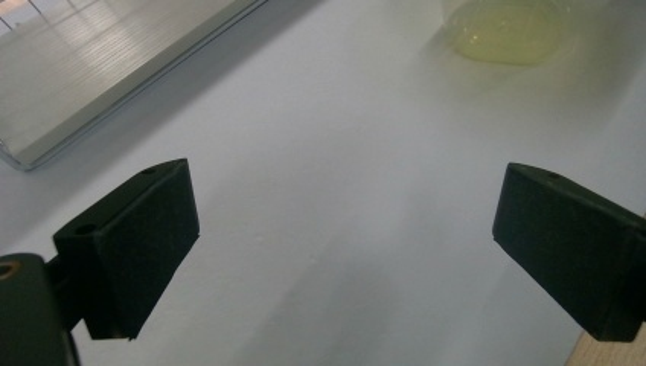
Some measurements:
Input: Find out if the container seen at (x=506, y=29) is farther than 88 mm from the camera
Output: yes
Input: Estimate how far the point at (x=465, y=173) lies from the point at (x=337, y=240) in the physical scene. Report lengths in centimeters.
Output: about 7.0 cm
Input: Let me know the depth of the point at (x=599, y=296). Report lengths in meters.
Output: about 0.065 m
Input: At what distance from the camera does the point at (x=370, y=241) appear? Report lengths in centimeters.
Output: about 14.7 cm
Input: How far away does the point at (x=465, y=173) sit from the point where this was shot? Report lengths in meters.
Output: about 0.159 m
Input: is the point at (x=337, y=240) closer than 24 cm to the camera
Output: yes
